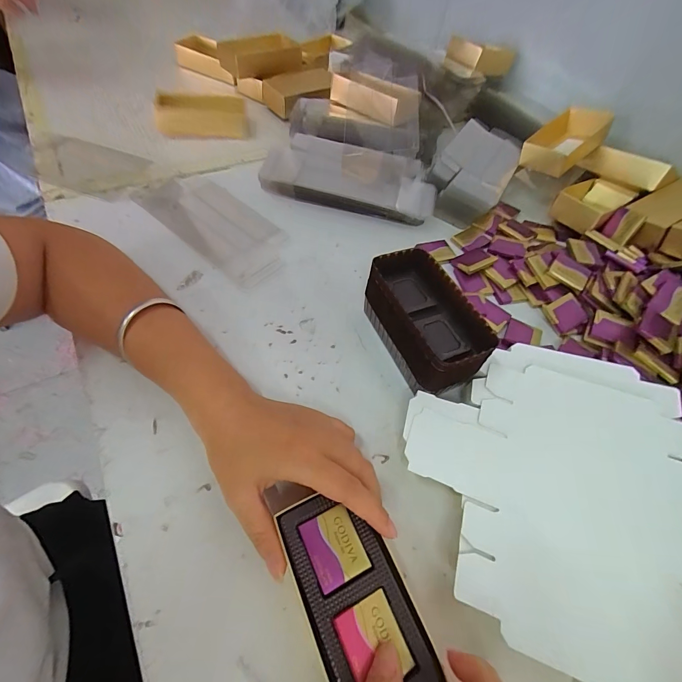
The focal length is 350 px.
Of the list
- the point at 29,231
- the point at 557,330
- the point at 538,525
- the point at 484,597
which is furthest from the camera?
the point at 557,330

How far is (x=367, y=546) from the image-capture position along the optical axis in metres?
0.213

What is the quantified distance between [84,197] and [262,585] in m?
0.438

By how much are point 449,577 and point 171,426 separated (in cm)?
22.5

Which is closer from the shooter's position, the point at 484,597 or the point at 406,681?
the point at 406,681

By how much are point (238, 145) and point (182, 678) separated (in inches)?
21.62

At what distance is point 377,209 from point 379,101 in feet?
0.503

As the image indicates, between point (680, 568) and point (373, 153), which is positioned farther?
point (373, 153)

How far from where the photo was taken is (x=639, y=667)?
196 millimetres

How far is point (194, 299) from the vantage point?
1.117 ft

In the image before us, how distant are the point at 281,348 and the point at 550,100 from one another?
599mm

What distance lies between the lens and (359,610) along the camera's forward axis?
19.6 cm

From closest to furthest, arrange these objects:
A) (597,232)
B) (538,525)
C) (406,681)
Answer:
(406,681) < (538,525) < (597,232)

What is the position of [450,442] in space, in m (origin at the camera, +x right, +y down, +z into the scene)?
(0.081, 0.075, 0.262)

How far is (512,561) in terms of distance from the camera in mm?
222

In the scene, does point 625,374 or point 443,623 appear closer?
point 443,623

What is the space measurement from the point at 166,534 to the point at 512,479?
239mm

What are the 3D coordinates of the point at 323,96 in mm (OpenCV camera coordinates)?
(-26, -358, 518)

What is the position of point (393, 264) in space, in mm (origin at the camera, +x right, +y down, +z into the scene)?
(46, -68, 313)

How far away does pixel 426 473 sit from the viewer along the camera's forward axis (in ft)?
0.808

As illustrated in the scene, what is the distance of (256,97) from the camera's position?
0.558 meters

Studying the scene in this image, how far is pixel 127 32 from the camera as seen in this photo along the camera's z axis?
0.756 meters

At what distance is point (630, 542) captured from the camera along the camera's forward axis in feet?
0.766
